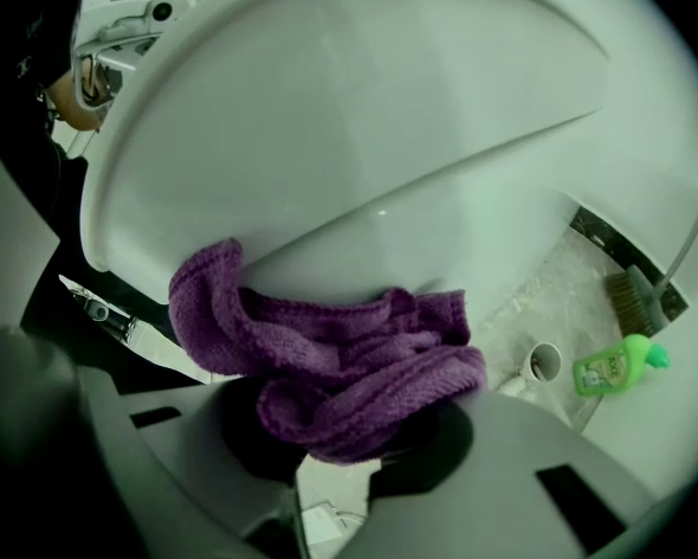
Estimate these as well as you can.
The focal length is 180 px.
<question>Find the depth of point 254,351. Give it in meters. Number only.</question>
<answer>0.066</answer>
<question>How far does point 219,269 sit from point 264,304? Give it in meters. Number only.</question>
<answer>0.027</answer>
<question>Tell me how far into the scene point 219,269 sits, measured from the camera. Give it in meters. Number only.</question>
<answer>0.063</answer>
<question>What depth would a depth sensor at the camera report for point 208,265? Give it in meters. Number only.</question>
<answer>0.062</answer>
<question>Depth comparison between point 264,304 and point 195,271: which is farther?</question>
<answer>point 264,304</answer>
